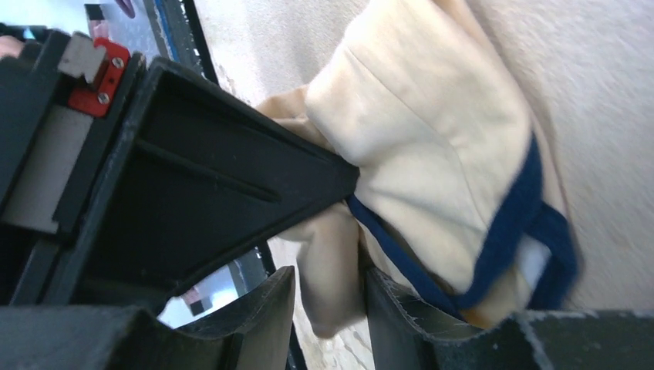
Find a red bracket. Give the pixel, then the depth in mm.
<105, 65>, 80 mm
